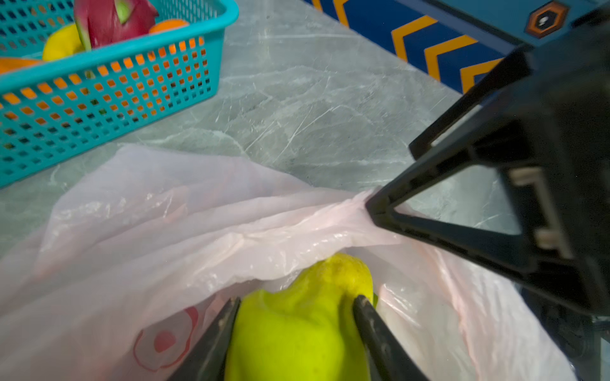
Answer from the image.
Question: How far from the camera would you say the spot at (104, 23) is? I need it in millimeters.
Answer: ~253 millimeters.

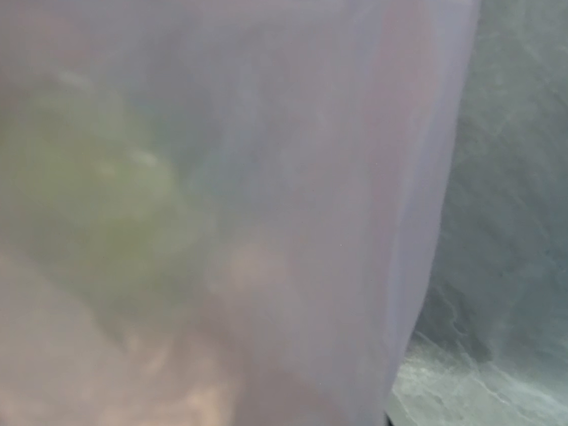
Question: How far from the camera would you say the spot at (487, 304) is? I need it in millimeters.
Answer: ~117 millimeters.

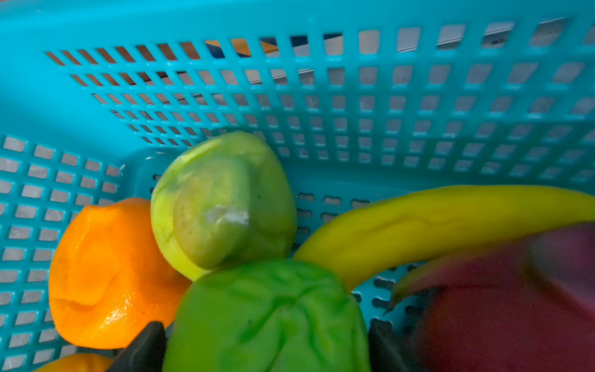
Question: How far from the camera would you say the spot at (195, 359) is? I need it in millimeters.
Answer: ~73 millimeters.

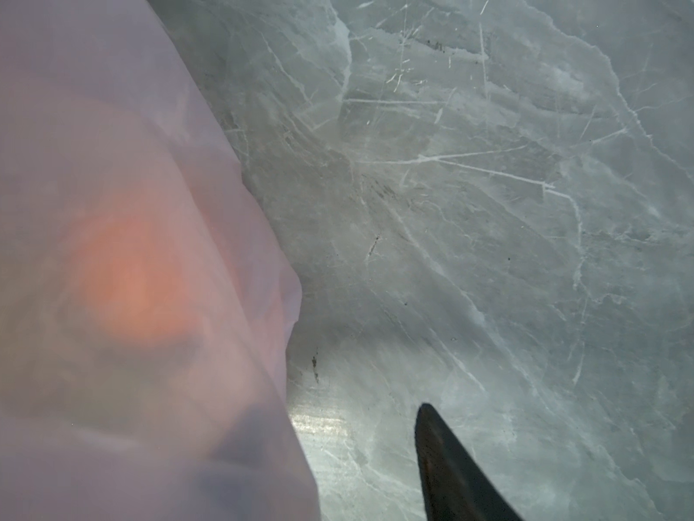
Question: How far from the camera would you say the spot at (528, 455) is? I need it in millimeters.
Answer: ~200 millimeters.

